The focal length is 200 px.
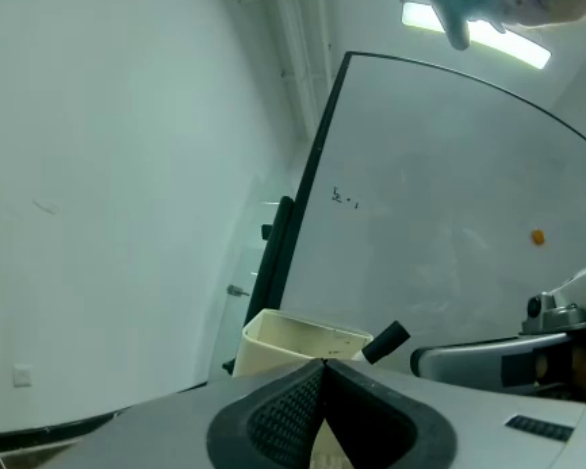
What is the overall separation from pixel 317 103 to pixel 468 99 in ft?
8.867

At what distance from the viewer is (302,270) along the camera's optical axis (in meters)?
0.284

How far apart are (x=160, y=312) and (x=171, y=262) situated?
0.367 metres

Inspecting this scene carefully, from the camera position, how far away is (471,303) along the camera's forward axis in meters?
0.219

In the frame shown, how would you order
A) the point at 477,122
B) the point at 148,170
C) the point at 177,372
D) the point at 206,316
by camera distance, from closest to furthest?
1. the point at 477,122
2. the point at 148,170
3. the point at 177,372
4. the point at 206,316

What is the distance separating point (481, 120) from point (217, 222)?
1859 millimetres

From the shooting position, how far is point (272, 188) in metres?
2.686

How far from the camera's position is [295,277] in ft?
0.927

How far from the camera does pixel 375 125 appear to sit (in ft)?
1.226

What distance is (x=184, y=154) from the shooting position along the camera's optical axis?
1383 millimetres

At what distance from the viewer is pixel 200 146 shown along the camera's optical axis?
151.4 cm

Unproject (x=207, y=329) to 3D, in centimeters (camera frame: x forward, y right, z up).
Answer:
(176.9, -83.2, -87.6)

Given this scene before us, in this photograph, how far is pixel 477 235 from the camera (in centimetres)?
25.5

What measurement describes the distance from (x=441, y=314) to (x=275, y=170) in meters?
2.677

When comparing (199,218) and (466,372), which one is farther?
(199,218)

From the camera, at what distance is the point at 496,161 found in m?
0.301

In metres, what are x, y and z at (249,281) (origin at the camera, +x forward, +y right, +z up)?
(2.063, -0.452, -0.481)

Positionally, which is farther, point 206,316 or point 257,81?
point 257,81

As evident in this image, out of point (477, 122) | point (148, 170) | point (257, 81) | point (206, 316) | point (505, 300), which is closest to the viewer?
point (505, 300)

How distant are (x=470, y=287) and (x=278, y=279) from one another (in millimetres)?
288

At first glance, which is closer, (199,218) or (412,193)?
(412,193)

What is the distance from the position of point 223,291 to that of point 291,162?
2.035 meters

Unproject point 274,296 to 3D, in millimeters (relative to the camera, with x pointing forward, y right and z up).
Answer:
(275, -27, -86)
